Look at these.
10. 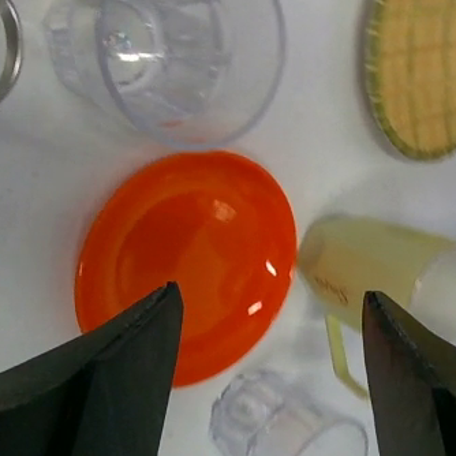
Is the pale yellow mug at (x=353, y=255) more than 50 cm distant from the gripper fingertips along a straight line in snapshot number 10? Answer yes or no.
no
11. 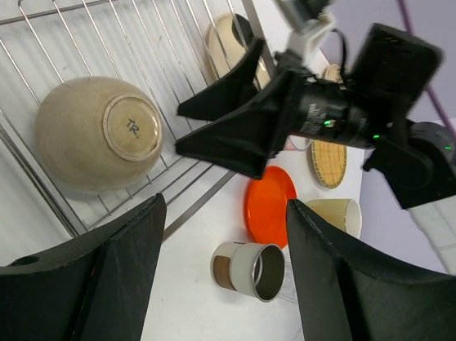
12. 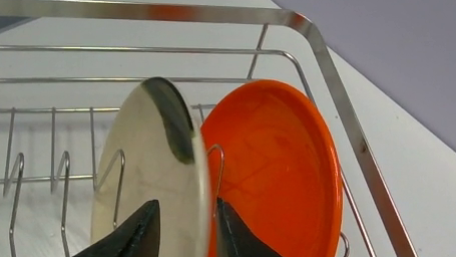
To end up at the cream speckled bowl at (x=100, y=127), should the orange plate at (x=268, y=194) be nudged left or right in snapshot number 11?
left
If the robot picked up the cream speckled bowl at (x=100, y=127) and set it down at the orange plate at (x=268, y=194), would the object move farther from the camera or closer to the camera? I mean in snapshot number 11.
farther
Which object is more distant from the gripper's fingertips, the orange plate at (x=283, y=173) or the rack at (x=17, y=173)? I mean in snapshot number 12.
rack
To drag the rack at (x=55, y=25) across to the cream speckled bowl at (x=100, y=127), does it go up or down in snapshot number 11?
down
